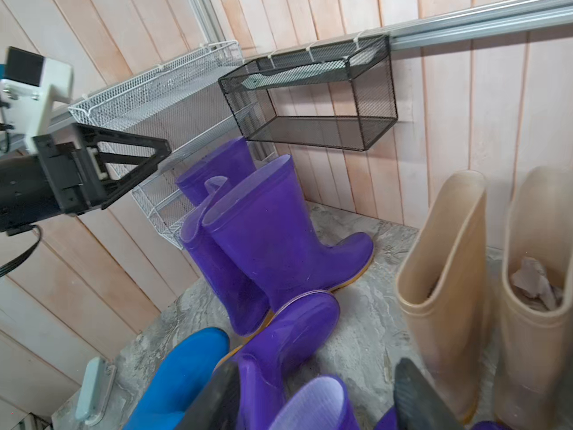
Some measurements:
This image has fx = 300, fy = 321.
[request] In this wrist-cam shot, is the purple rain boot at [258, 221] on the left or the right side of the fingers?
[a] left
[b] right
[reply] [a] left
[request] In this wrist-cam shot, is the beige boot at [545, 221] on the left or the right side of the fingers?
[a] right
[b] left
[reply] [a] right
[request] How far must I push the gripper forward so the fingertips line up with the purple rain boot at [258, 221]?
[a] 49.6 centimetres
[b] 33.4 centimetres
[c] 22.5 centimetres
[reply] [b] 33.4 centimetres
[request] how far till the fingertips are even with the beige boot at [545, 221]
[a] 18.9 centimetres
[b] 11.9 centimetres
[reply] [a] 18.9 centimetres
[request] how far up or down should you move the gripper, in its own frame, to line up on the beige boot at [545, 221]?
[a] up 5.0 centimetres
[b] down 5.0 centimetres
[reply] [b] down 5.0 centimetres
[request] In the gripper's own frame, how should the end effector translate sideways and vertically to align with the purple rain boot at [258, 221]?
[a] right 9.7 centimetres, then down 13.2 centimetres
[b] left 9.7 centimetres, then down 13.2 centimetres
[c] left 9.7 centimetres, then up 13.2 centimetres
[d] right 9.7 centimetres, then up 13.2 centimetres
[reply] [b] left 9.7 centimetres, then down 13.2 centimetres
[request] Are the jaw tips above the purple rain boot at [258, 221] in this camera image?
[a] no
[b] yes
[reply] [a] no
